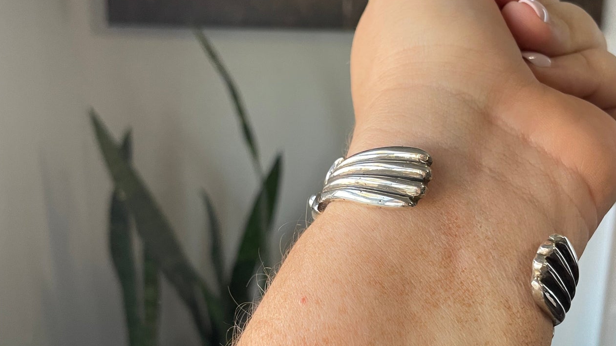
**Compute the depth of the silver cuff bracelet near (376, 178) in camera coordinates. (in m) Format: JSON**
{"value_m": 0.157}

